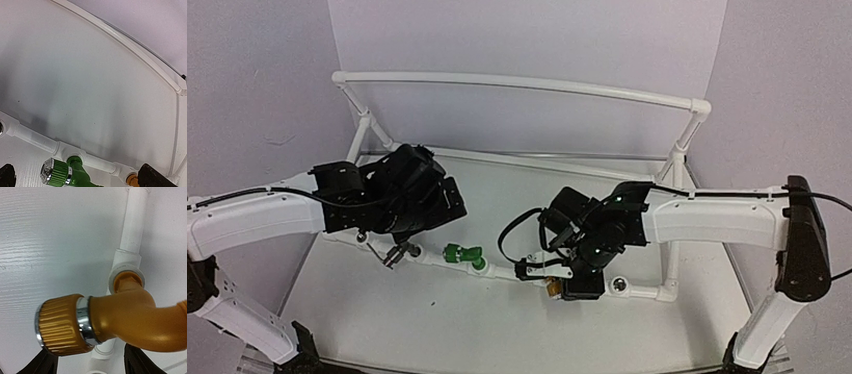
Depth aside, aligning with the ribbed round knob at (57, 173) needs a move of three centimetres to the left and six centimetres down.
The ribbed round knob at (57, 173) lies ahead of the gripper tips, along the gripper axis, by four centimetres.
